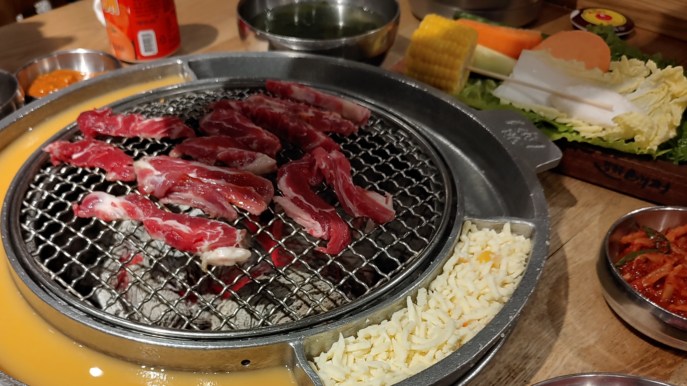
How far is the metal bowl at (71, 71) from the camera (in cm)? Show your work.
Endpoints: (21, 89), (113, 55)
Real span ≈ 8.1 cm
Span in the image = √((113 - 21)² + (89 - 55)²) = 98 px
Focal length ≈ 620 px
Depth = focal length · real span / span in the image = 620 · 8.1 / 98 = 51.2 cm
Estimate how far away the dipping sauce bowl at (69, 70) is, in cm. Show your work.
Endpoints: (21, 90), (113, 55)
Real span ≈ 8.1 cm
Span in the image = √((113 - 21)² + (90 - 55)²) = 98 px
Depth = focal length · real span / span in the image = 620 · 8.1 / 98 = 51.2 cm
